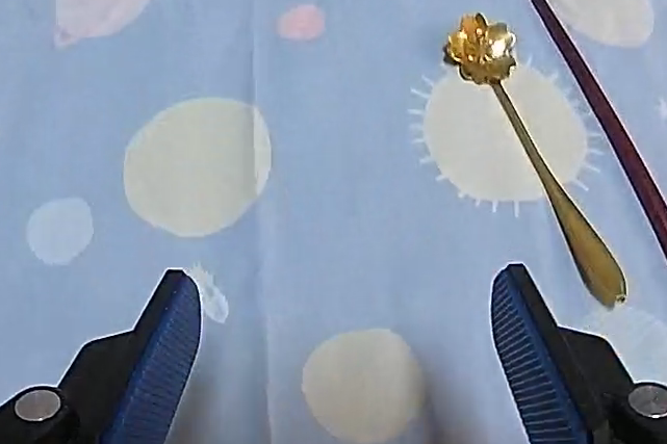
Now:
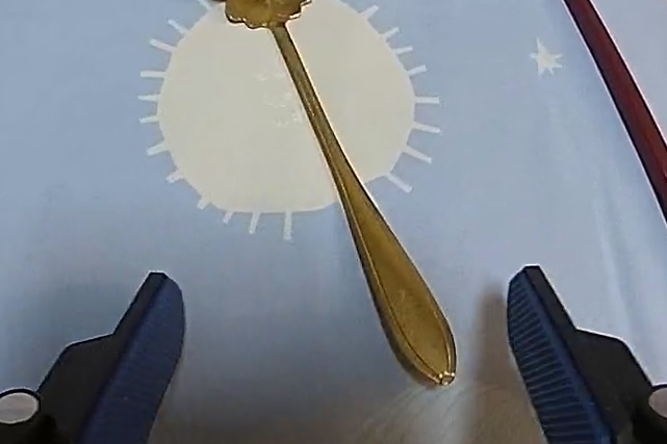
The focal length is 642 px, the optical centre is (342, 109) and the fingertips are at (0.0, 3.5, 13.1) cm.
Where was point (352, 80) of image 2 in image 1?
[547, 121]
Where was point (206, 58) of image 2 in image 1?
[451, 103]
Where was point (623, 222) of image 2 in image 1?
out of view
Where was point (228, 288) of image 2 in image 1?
[482, 248]
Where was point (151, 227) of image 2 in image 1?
[426, 210]
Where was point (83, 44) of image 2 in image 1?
[363, 89]
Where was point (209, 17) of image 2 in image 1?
[449, 75]
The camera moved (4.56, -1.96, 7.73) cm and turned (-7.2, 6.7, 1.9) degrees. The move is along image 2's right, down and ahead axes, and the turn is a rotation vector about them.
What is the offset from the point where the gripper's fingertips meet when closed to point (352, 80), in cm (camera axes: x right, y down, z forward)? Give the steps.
In image 1: (547, 121)
Lens distortion: too large to triangulate
Depth by eye ≈ 15.6 cm
Right of the camera = (x - centre x) × depth / focal length = (352 - 342) × 15.6 / 642 = 0.2 cm
Down from the camera = (y - centre y) × depth / focal length = (80 - 109) × 15.6 / 642 = -0.7 cm
From the fingertips = (right, down, depth) - fingertips = (0.2, -0.7, 15.6) - (0.0, 3.5, 13.1) = (0.2, -4.2, 2.5) cm
Between the fingers? no
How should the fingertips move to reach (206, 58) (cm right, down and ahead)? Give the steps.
In image 1: (451, 103)
Lens distortion: small
Corrected for the turn = (451, 103) rotated by (7.2, -6.7, -1.9) degrees = (374, 20)
Parallax in x = 374 - 206 = 168 px
Pixels from centre = 374 - 342 = 32 px
Depth = (focal length × move right - pixels from centre × move ahead) / parallax = (642 × 4.56 - 32 × 7.73) / 168 = (2927.52 - 247.36) / 168 = 2680.16 / 168 = 16.0 cm
Right of the camera = (x - centre x) × depth / focal length = (206 - 342) × 16.0 / 642 = -3.4 cm
Down from the camera = (y - centre y) × depth / focal length = (58 - 109) × 16.0 / 642 = -1.3 cm
From the fingertips = (right, down, depth) - fingertips = (-3.4, -1.3, 16.0) - (0.0, 3.5, 13.1) = (-3.4, -4.8, 2.9) cm
Between the fingers? no
